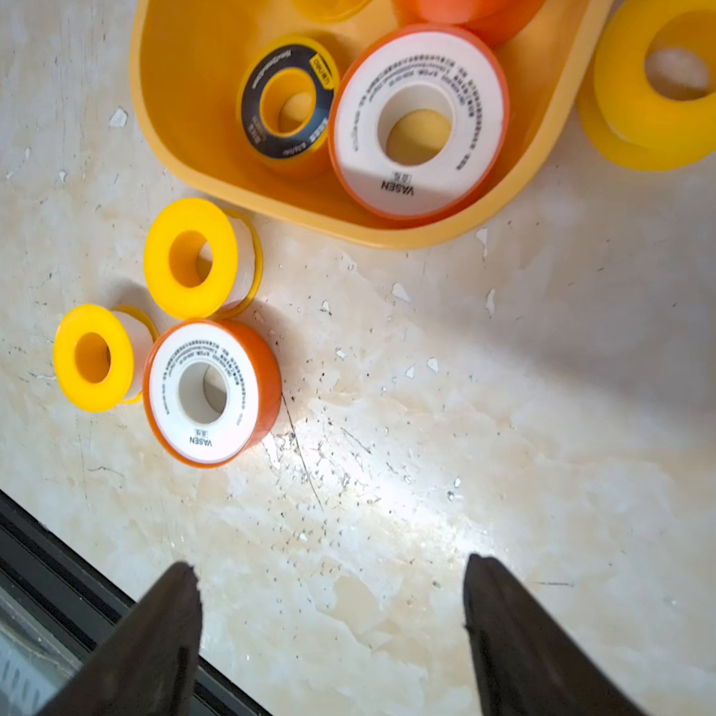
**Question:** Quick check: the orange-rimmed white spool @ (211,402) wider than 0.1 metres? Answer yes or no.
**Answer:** no

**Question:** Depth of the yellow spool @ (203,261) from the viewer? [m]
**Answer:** about 0.232 metres

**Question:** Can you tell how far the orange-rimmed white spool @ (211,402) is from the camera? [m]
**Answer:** about 0.229 metres

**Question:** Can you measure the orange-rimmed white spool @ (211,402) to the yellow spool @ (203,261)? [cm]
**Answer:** about 7.2 centimetres

